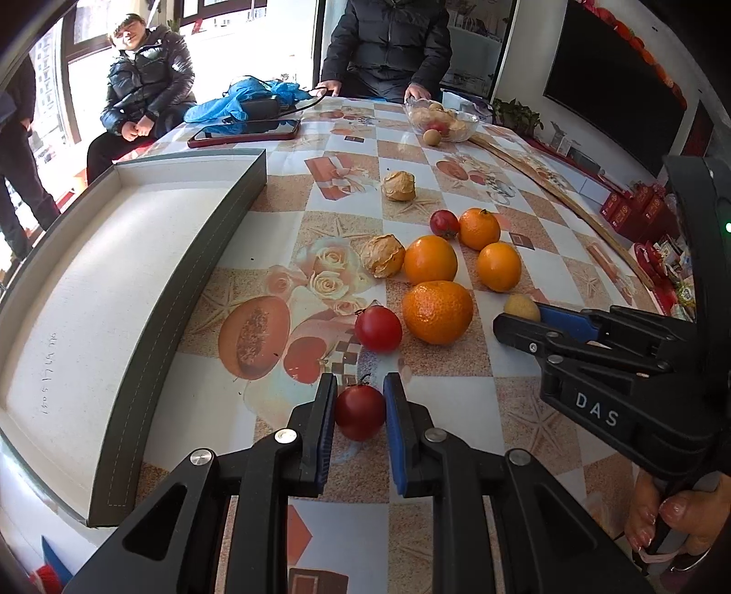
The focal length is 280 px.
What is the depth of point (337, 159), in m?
0.28
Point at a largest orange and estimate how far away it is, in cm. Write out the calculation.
Position in the image: (437, 308)
Endpoints: (435, 281), (440, 344)
Span in the image = sqrt((440 - 435)^2 + (344 - 281)^2) = 63 px
Physical span: about 3.3 cm
Distance = focal length * physical span / span in the image = 280 * 3.3 / 63 = 14.7 cm
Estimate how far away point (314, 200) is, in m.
0.22
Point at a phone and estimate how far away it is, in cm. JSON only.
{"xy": [260, 130], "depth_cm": 31.4}
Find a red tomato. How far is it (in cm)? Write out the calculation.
Position in the image: (379, 332)
Endpoints: (365, 309), (392, 350)
Span in the image = sqrt((392 - 365)^2 + (350 - 309)^2) = 49 px
Physical span: about 2.5 cm
Distance = focal length * physical span / span in the image = 280 * 2.5 / 49 = 14.3 cm
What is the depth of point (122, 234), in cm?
18.0
